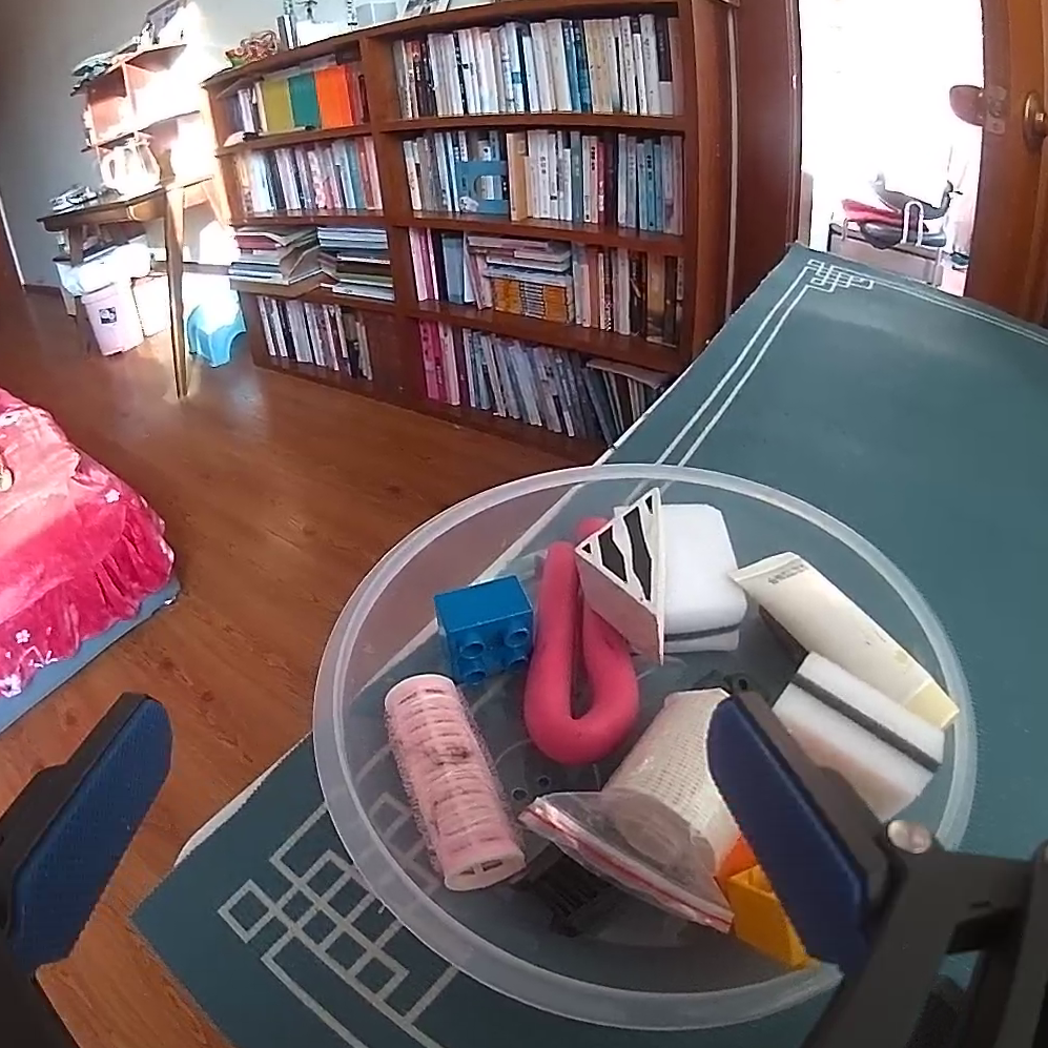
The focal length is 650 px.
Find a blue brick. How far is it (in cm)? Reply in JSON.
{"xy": [481, 629], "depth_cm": 21.7}
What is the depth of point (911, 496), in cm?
28.0
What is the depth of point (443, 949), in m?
0.13
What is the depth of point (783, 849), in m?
0.08
